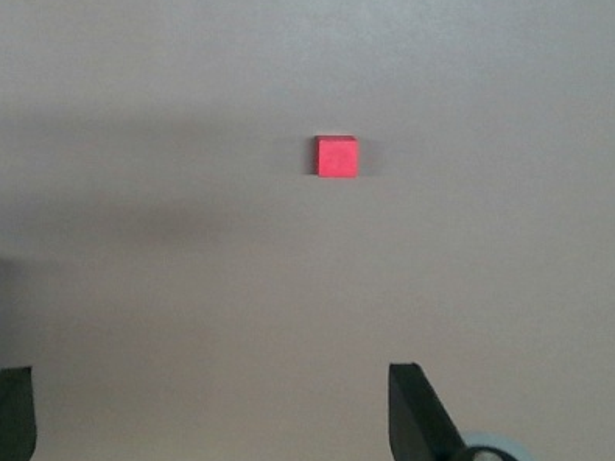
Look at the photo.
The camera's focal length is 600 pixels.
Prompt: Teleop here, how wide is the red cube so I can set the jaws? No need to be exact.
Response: 4 centimeters

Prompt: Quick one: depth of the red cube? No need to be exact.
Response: 55 centimeters

